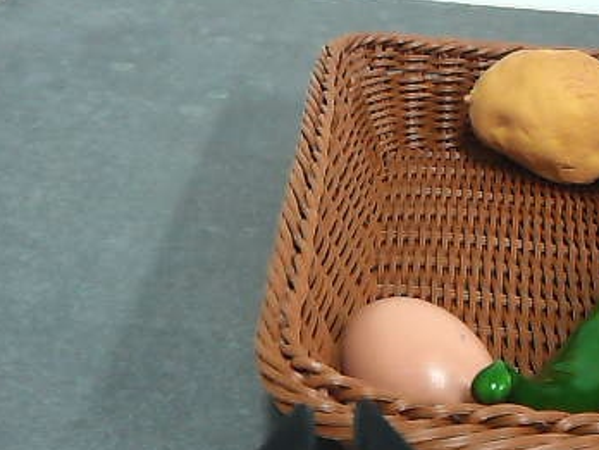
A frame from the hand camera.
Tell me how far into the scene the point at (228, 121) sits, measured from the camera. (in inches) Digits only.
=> 18.8
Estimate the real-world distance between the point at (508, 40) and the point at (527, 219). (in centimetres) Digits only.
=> 29.8
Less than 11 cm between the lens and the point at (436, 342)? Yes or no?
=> no
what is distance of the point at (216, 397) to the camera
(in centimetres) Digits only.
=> 28.3
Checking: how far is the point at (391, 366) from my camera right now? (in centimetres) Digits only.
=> 23.9
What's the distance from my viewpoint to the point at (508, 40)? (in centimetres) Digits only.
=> 63.1
